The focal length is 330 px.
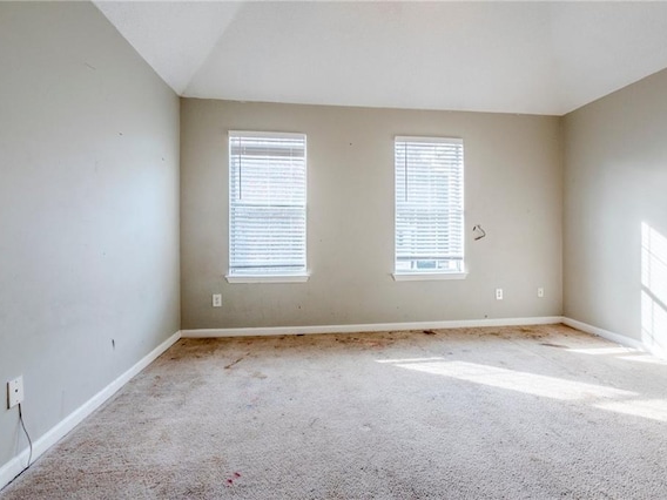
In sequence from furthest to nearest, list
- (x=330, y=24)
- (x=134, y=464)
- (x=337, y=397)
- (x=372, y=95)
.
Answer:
(x=372, y=95) → (x=330, y=24) → (x=337, y=397) → (x=134, y=464)

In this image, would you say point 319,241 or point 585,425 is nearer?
point 585,425

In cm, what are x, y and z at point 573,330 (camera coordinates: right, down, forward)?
(267, 89, 360)

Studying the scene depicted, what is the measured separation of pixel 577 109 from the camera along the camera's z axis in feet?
11.8

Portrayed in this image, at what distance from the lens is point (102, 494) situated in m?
1.37

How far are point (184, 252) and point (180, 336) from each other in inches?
33.8

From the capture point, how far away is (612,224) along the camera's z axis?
3231mm

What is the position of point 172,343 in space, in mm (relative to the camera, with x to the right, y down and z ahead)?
(-1560, 904, 3231)

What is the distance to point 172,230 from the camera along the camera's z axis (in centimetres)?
323

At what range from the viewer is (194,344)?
3248mm

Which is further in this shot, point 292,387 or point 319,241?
point 319,241

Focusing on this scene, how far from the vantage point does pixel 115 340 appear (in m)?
2.30

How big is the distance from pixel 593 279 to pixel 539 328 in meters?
0.75

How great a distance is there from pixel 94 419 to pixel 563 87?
4.86m

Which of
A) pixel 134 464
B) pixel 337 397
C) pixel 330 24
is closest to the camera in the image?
pixel 134 464

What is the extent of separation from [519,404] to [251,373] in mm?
1872

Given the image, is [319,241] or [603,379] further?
[319,241]

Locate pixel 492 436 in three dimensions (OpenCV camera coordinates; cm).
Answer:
(83, 97, 171)

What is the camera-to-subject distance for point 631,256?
120 inches

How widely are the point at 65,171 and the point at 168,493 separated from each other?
1669 millimetres

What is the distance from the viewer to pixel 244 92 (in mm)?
3358

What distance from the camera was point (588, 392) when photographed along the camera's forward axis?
2.17 meters

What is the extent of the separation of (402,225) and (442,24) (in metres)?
1.88
